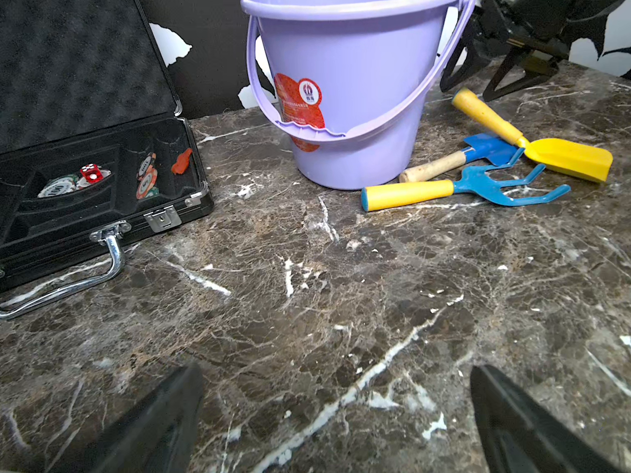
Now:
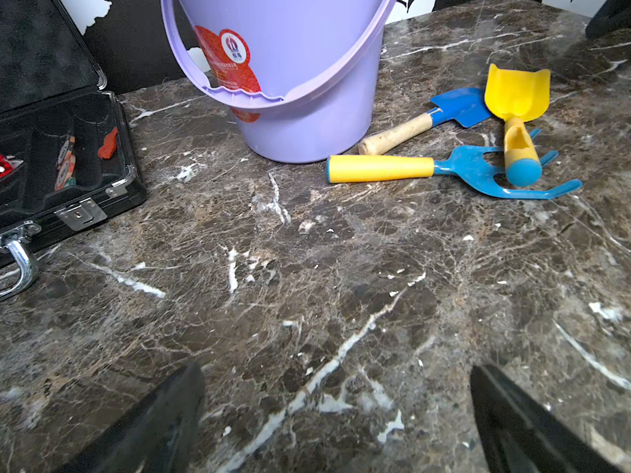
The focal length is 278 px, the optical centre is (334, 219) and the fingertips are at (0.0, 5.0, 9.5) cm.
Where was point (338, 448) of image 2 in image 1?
[387, 439]
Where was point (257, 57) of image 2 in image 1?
[327, 100]
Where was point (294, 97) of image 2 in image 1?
[354, 134]
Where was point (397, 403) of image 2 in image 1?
[440, 406]
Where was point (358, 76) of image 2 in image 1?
[406, 119]
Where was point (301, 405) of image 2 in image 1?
[352, 399]
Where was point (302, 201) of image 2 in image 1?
[349, 223]
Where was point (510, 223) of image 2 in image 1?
[542, 257]
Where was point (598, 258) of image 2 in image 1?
[628, 296]
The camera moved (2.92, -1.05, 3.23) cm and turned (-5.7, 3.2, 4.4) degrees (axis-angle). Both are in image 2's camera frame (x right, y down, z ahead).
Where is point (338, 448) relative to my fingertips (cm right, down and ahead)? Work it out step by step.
Same point in image 1: (387, 439)
Lens distortion: small
With the camera's turn undone = (387, 439) rotated by (5.7, -3.2, -4.4) degrees = (382, 392)
Parallax in y = 392 - 448 = -56 px
Pixels from centre = 392 - 219 = 173 px
Depth = (focal length * move down - pixels from centre * move ahead) / parallax = (278 * (-1.05) - 173 * 3.23) / (-56) = (-291.9 - 558.79) / (-56) = -850.69 / (-56) = 15.2 cm
Right of the camera: about 0.2 cm
Down from the camera: about 11.7 cm
Offset = (right, down, depth) - fingertips = (0.2, 11.7, 15.2) - (0.0, 5.0, 9.5) = (0.2, 6.7, 5.7) cm
Would the fingertips close on that exact spot? no
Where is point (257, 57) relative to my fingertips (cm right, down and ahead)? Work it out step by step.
Same point in image 1: (327, 100)
Lens distortion: small
With the camera's turn undone = (327, 100) rotated by (5.7, -3.2, -4.4) degrees = (300, 67)
Parallax in x = 300 - 257 = 43 px
Pixels from centre = 300 - 334 = -34 px
Depth = (focal length * move right - pixels from centre * move ahead) / parallax = (278 * 2.92 - (-34) * 3.23) / 43 = (811.76 - (-109.82)) / 43 = 921.58 / 43 = 21.4 cm
Right of the camera: about -5.9 cm
Down from the camera: about -11.7 cm
Offset = (right, down, depth) - fingertips = (-5.9, -11.7, 21.4) - (0.0, 5.0, 9.5) = (-5.9, -16.7, 11.9) cm
Would the fingertips close on that exact spot? no
